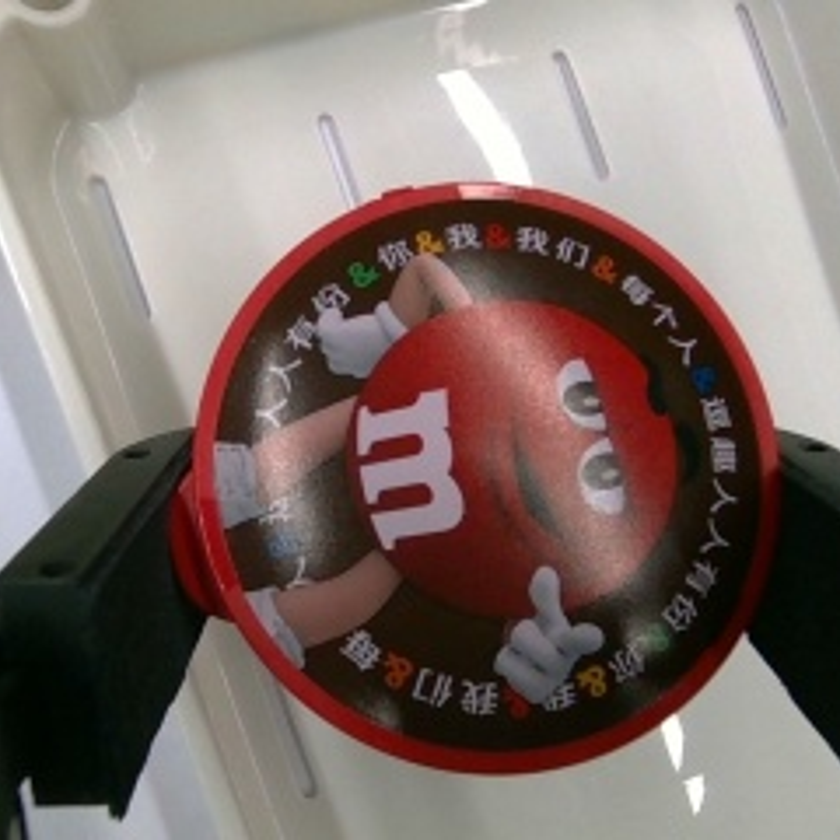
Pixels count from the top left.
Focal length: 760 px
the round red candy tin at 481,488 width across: 6.5 cm
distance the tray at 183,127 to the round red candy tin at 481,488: 13.8 cm
